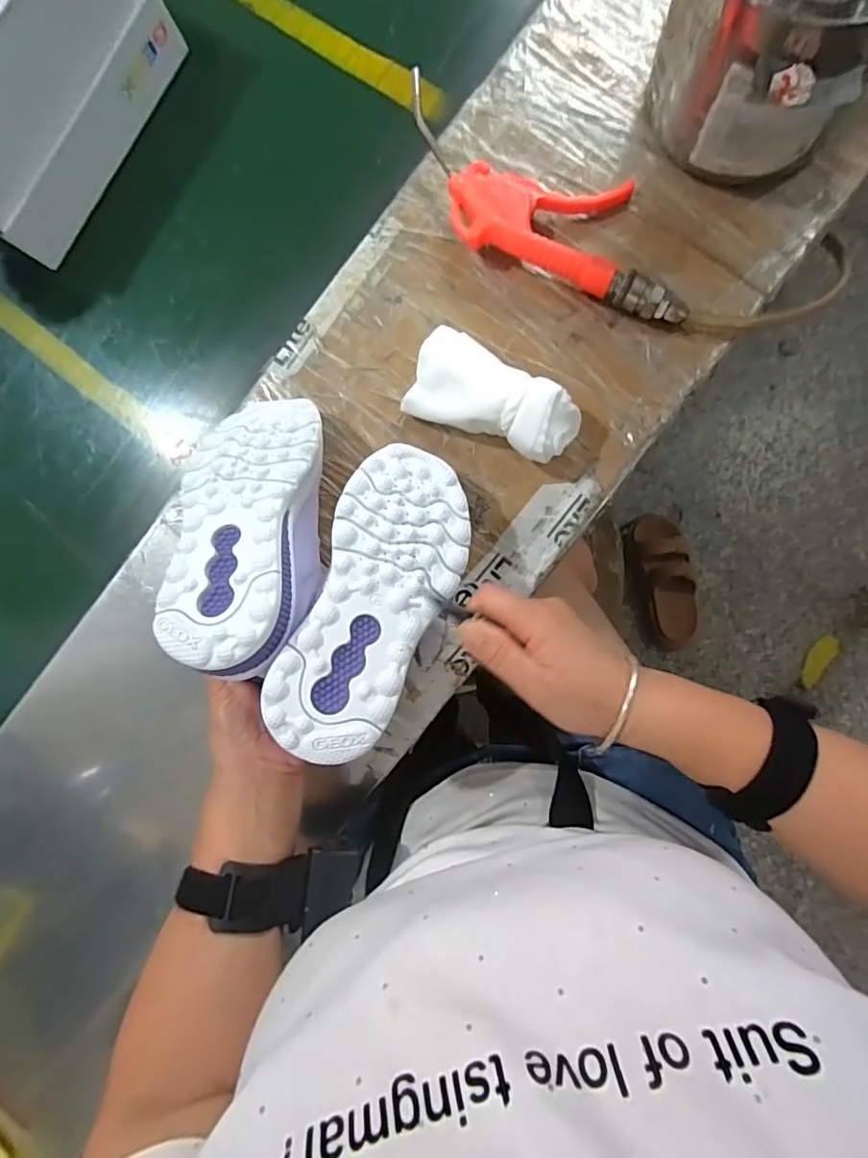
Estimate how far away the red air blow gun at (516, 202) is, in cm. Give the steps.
Edge pixels: (411, 70), (683, 324)
Real span ≈ 26.1 cm
Apparent span = √((683 − 411)² + (324 − 70)²) = 372 px
Focal length ≈ 530 px
Depth = focal length × real span ÷ apparent span = 530 × 26.1 ÷ 372 = 37.2 cm
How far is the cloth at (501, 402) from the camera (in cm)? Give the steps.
Edge pixels: (416, 366), (580, 426)
Real span ≈ 12.0 cm
Apparent span = √((580 − 416)² + (426 − 366)²) = 175 px
Depth = focal length × real span ÷ apparent span = 530 × 12.0 ÷ 175 = 36.3 cm
